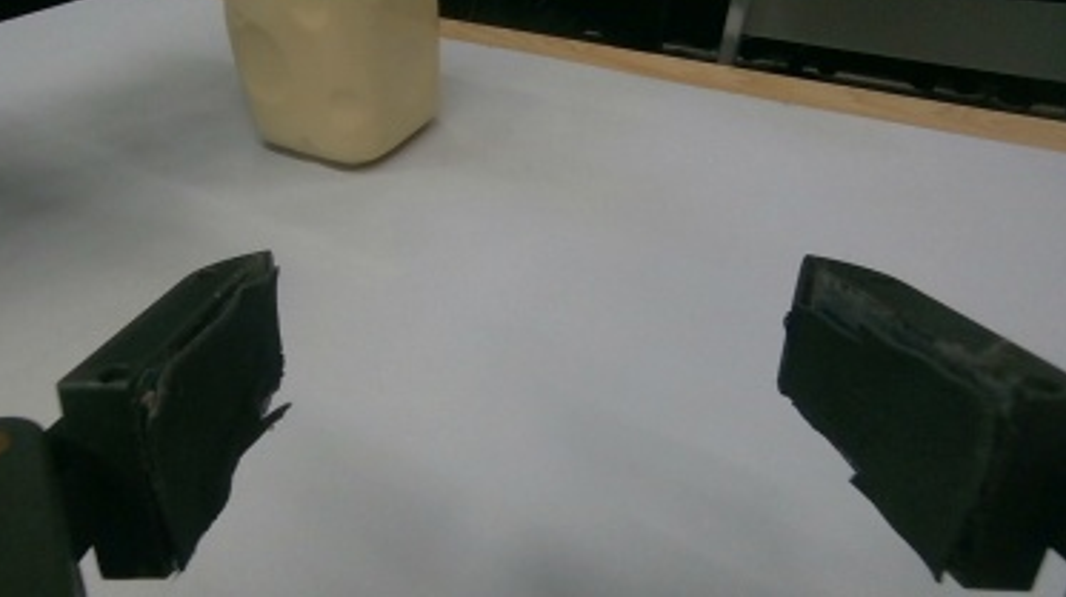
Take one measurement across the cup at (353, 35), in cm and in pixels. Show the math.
True size ~ 9.7 cm
Edges: (231, 40), (437, 32)
Size in pixels = sqrt((437 - 231)**2 + (40 - 32)**2) = 206 px
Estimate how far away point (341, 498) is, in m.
0.169
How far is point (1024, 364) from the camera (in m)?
0.061
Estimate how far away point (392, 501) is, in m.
0.168
